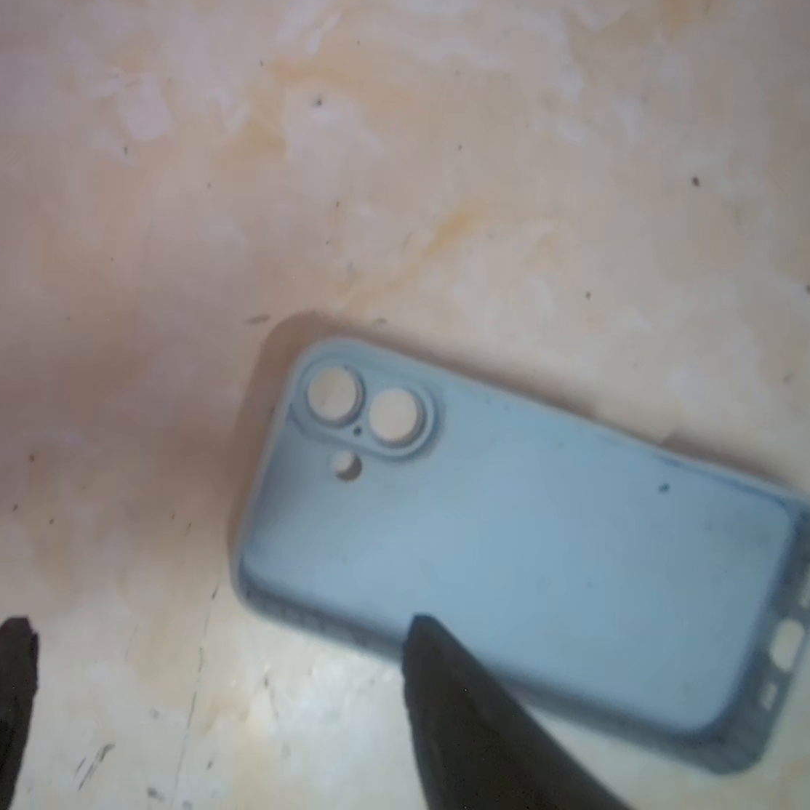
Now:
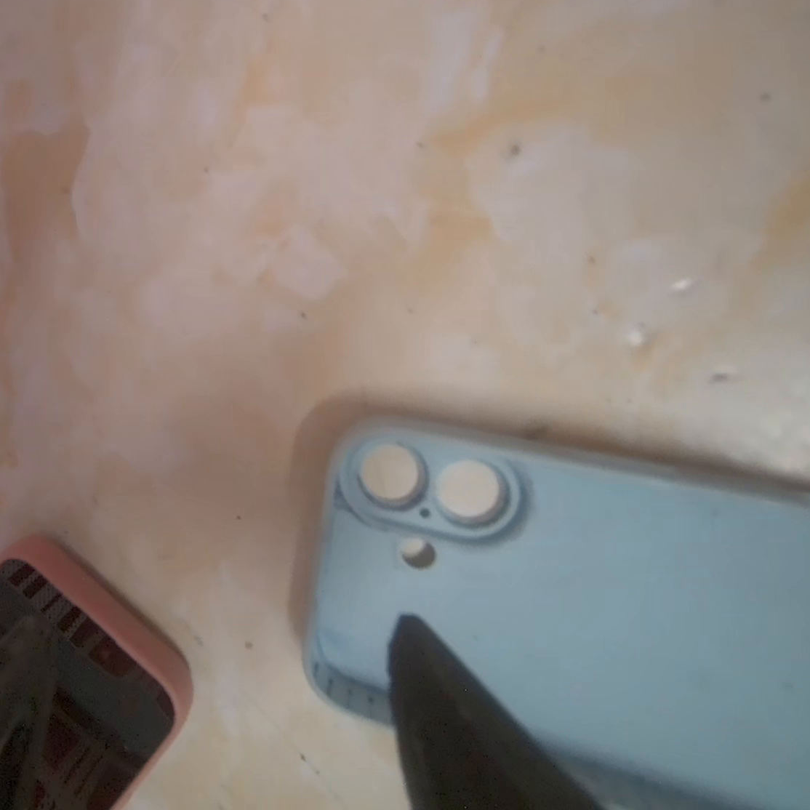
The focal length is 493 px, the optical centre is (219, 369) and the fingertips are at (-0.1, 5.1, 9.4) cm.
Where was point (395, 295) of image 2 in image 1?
[202, 167]
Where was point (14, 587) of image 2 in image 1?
out of view
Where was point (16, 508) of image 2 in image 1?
out of view
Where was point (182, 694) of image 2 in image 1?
out of view
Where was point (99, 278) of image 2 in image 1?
out of view
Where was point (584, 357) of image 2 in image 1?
[308, 274]
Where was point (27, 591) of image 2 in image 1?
out of view
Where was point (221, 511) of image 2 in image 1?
out of view
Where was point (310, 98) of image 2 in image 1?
out of view
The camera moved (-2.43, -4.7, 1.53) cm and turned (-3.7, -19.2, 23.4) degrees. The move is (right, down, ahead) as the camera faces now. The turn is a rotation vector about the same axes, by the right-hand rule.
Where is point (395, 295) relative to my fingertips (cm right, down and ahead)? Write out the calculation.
In image 1: (202, 167)
Lens distortion: small
With the camera's turn undone = (202, 167) rotated by (3.7, 19.2, -23.4) degrees = (277, 116)
Parallax in y = 116 - 295 = -179 px
Pixels from centre = 116 - 369 = -253 px
Depth = (focal length * move down - pixels from centre * move ahead) / parallax = (493 * (-4.7) - (-253) * 1.53) / (-179) = (-2317.1 - (-387.09)) / (-179) = -1930.01 / (-179) = 10.8 cm
Right of the camera = (x - centre x) * depth / focal length = (395 - 219) * 10.8 / 493 = 3.9 cm
Down from the camera = (y - centre y) * depth / focal length = (295 - 369) * 10.8 / 493 = -1.6 cm
From the fingertips = (right, down, depth) - fingertips = (3.9, -1.6, 10.8) - (-0.1, 5.1, 9.4) = (4.0, -6.7, 1.4) cm
Between the fingers? no
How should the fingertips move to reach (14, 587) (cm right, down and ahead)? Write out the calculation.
In image 1: out of view, so can't triangulate
Depth: about 15.3 cm
Right of the camera: about -6.4 cm
Down from the camera: about 6.3 cm
From the fingertips = (right, down, depth) - fingertips = (-6.4, 6.3, 15.3) - (-0.1, 5.1, 9.4) = (-6.3, 1.2, 5.9) cm
Between the fingers? no
